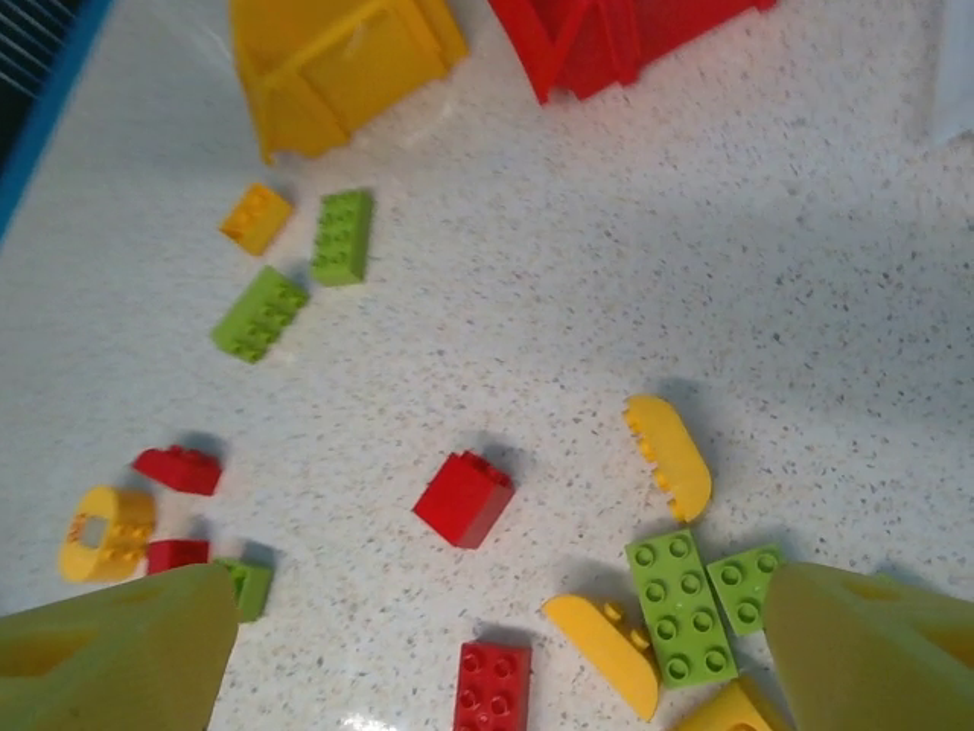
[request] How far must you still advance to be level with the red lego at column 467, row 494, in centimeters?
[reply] ~17.6 centimeters
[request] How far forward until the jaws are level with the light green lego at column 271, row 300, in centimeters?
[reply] ~31.1 centimeters
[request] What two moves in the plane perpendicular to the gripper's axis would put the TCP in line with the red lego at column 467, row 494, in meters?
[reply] left: 0.013 meters and down: 0.118 meters
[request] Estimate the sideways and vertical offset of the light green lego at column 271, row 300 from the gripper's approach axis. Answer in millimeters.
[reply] left: 149 millimeters and down: 62 millimeters
